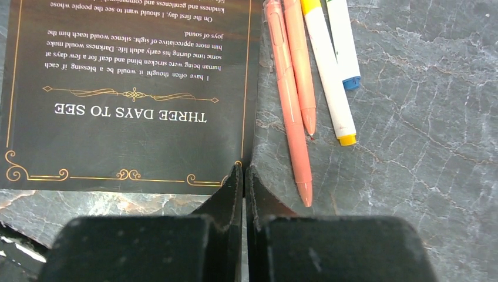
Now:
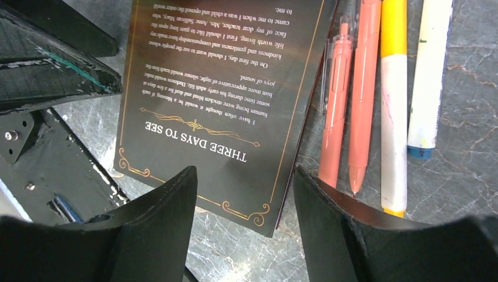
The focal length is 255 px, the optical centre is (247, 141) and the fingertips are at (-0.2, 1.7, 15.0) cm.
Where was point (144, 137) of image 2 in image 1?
[54, 126]
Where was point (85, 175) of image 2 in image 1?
out of view
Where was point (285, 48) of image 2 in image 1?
[227, 2]
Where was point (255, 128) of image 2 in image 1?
[210, 84]
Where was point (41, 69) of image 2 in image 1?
out of view
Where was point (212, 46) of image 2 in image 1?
[144, 4]
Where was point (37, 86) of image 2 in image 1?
out of view
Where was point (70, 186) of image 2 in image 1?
out of view
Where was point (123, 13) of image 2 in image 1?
out of view
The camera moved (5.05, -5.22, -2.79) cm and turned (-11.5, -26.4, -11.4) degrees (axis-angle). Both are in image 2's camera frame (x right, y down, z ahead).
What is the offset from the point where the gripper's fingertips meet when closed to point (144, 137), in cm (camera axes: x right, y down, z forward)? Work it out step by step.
In image 1: (54, 126)
Lens distortion: small
Without the rotation = (54, 126) rotated by (11.5, 26.4, 11.4) degrees = (204, 59)
Parallax in y = 59 - 137 = -78 px
Pixels from centre = 59 - 141 = -82 px
Depth = (focal length × move down - pixels from centre × move ahead) / parallax = (255 × (-5.22) - (-82) × (-2.79)) / (-78) = (-1331.1 - 228.78) / (-78) = -1559.88 / (-78) = 20.0 cm
Right of the camera = (x - centre x) × depth / focal length = (144 - 247) × 20.0 / 255 = -8.1 cm
Down from the camera = (y - centre y) × depth / focal length = (137 - 141) × 20.0 / 255 = -0.3 cm
From the fingertips = (right, down, depth) - fingertips = (-8.1, -0.3, 20.0) - (-0.2, 1.7, 15.0) = (-7.9, -2.0, 5.0) cm
Between the fingers? no
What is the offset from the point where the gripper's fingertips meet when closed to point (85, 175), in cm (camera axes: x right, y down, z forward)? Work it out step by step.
In image 1: out of view, so can't triangulate
Depth by eye ≈ 23.9 cm
Right of the camera ≈ -15.4 cm
Down from the camera ≈ 3.2 cm
From the fingertips = (right, down, depth) - fingertips = (-15.4, 3.2, 23.9) - (-0.2, 1.7, 15.0) = (-15.2, 1.5, 8.9) cm
Between the fingers? no
